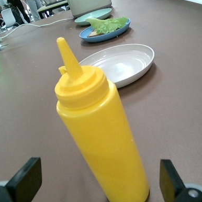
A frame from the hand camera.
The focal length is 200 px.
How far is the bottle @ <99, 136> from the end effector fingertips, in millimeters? About 31 mm.
